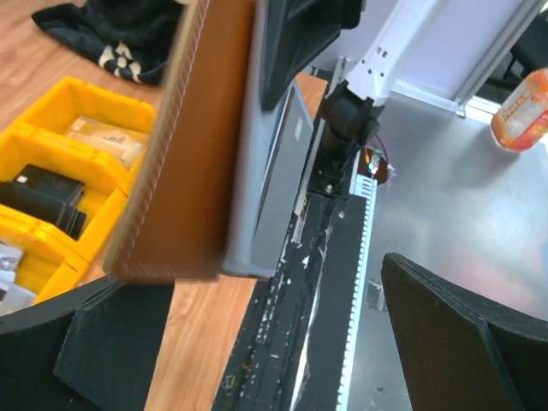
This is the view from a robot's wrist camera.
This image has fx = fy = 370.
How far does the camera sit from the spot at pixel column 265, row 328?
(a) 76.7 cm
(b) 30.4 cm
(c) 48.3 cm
c
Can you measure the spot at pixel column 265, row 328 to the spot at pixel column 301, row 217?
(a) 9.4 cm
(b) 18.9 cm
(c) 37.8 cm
b
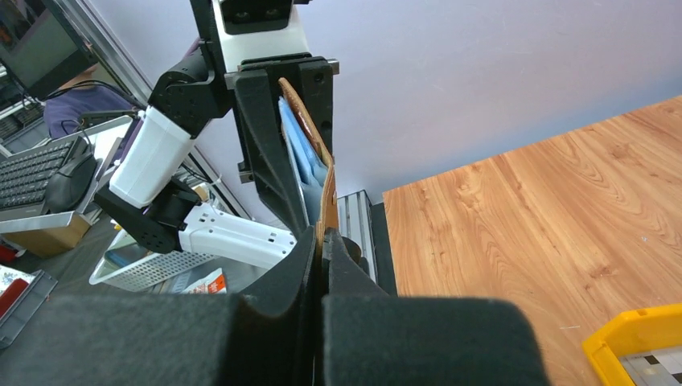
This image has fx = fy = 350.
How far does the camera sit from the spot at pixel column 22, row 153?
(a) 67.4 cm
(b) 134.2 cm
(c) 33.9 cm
a
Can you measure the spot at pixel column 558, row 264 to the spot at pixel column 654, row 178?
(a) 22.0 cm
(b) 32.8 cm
a
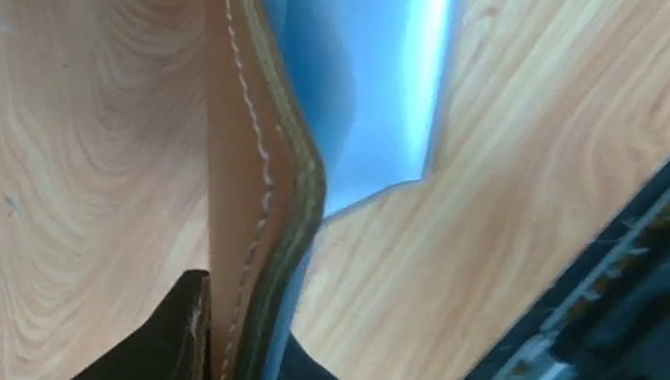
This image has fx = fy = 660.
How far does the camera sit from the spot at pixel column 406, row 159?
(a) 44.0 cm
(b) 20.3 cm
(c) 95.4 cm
b
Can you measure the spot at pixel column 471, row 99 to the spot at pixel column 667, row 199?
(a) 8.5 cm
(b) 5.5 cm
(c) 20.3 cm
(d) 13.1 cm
a
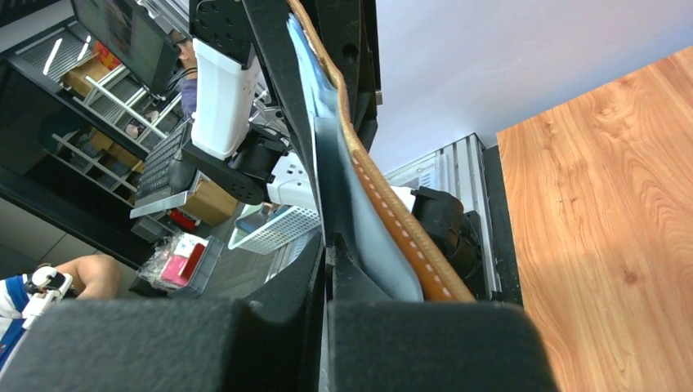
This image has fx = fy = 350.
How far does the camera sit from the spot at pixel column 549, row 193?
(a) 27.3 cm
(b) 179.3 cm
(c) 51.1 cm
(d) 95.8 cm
c
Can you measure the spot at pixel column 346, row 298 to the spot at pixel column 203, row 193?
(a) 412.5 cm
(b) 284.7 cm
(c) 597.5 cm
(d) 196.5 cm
a
